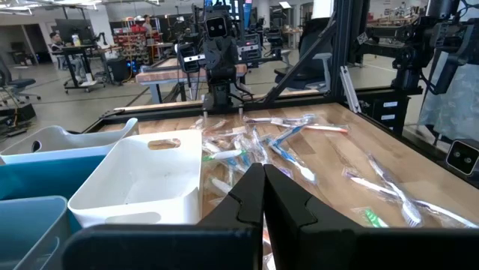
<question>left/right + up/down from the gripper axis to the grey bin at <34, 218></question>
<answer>To center the grey bin at <34, 218> on the tool axis, the gripper moves 0.250 meters to the left and 0.128 meters down.</answer>
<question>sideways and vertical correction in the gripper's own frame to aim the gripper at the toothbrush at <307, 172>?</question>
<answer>To center the toothbrush at <307, 172> on the tool axis, the gripper moves 0.098 meters to the right and 0.136 meters down.</answer>
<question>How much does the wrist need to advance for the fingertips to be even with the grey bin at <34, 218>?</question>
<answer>Estimated 0.132 meters.</answer>
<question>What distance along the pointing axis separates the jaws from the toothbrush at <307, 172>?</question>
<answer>It's 0.258 meters.</answer>
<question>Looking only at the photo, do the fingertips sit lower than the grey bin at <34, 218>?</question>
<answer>No.</answer>
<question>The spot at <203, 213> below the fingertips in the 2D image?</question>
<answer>Yes.</answer>
